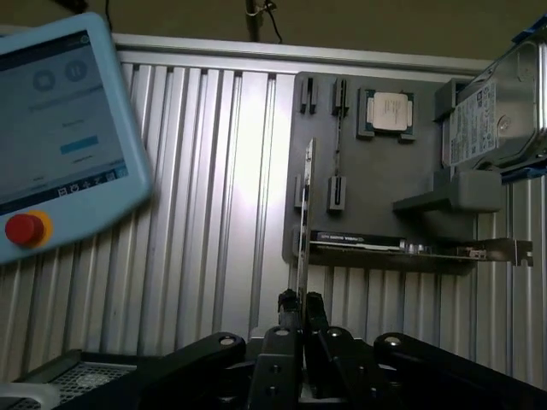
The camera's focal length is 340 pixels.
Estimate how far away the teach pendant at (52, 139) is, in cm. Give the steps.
True size ≈ 23.0 cm
Endpoints: (22, 31), (81, 238)
Size in pixels = sqrt((81 - 22)^2 + (238 - 31)^2) = 215 px
Distance = focal length * true size / size in pixels = 340 * 23.0 / 215 = 36.4 cm
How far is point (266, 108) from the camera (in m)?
0.39
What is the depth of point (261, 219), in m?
0.37
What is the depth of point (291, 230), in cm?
36.5
